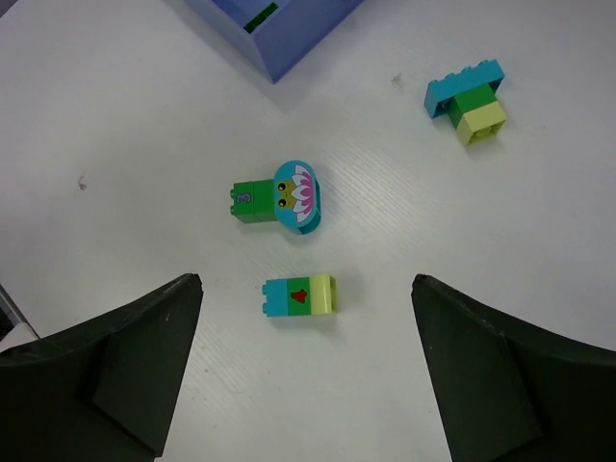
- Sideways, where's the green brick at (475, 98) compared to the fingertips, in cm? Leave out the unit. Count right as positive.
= 14.7
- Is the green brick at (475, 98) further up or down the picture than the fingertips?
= up
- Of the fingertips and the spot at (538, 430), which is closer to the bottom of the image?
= the spot at (538, 430)
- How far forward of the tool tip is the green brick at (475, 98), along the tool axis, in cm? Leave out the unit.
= 21.9
